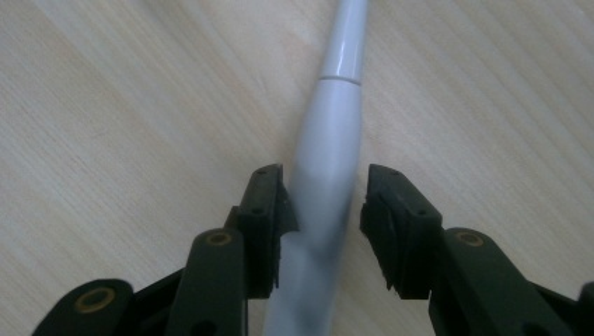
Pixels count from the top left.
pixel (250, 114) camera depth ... 12.7 cm
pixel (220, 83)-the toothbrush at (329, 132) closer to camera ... the toothbrush at (329, 132)
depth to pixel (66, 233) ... 13.1 cm
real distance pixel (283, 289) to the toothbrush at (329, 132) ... 5.3 cm
